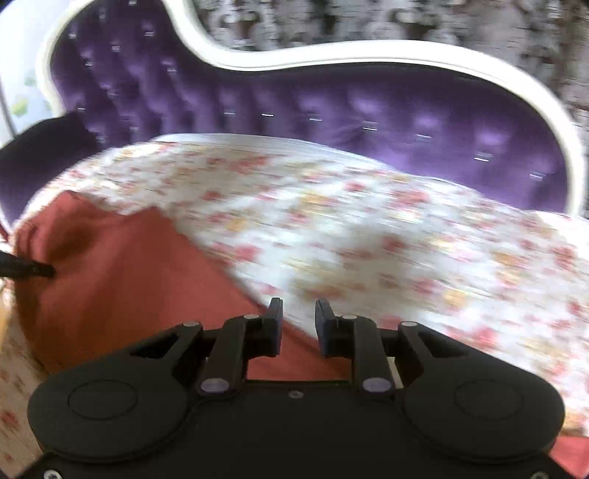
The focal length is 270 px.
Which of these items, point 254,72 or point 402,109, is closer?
point 402,109

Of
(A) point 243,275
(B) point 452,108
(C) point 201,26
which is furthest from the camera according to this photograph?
(C) point 201,26

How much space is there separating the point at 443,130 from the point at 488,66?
0.136 metres

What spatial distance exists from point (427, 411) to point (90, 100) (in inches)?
34.65

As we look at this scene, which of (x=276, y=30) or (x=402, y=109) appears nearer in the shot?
(x=402, y=109)

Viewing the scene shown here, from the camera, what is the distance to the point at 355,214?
1.085 feet

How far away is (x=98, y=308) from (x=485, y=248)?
0.453 meters

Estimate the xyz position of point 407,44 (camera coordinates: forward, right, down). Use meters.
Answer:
(0.315, 0.170, -0.305)

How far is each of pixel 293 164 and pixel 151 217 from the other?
0.753 ft

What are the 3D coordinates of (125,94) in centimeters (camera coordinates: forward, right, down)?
(54.2, -45.5, -39.2)

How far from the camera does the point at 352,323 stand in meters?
0.094

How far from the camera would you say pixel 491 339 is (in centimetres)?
19.5

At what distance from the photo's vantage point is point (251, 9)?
17.21 inches

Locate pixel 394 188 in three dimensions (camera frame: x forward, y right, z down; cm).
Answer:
(36.7, 13.7, -7.7)

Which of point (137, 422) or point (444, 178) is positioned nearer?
point (137, 422)

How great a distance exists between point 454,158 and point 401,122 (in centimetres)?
9.8

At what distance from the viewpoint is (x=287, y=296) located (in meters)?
0.254

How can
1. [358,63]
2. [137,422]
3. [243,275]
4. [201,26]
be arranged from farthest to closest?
[201,26]
[358,63]
[243,275]
[137,422]

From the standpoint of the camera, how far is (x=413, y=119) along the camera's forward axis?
0.353 metres

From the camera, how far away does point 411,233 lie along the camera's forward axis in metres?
0.302

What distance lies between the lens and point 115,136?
23.74 inches

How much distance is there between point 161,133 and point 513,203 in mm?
776

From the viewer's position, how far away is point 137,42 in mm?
459
